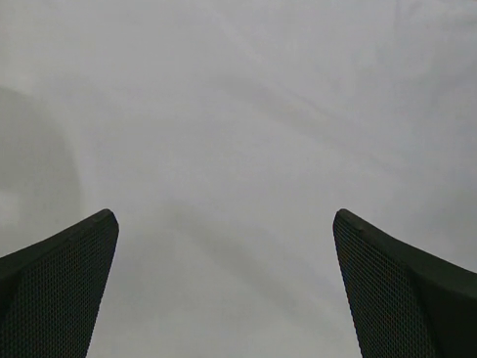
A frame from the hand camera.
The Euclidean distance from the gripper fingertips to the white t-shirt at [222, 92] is 0.193 m.
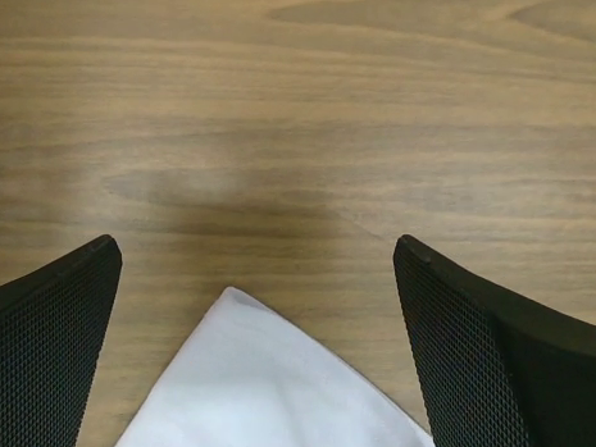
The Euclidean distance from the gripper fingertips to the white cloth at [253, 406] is 0.089 m.
